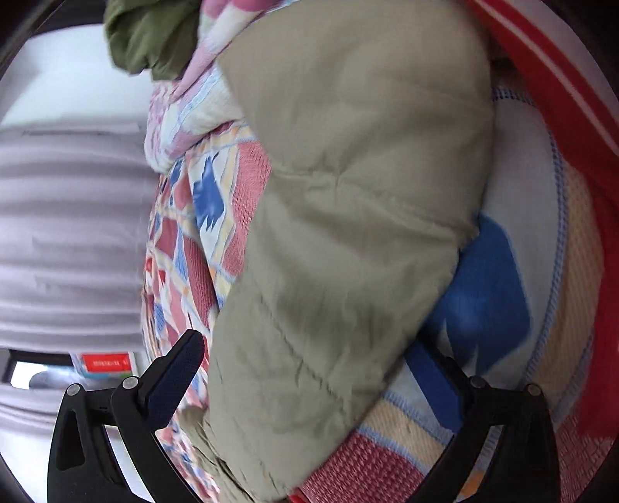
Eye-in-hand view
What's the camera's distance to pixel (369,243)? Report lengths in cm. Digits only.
10.6

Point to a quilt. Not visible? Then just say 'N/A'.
(483,309)

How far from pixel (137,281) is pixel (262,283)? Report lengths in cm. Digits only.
97.7

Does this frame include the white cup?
No.

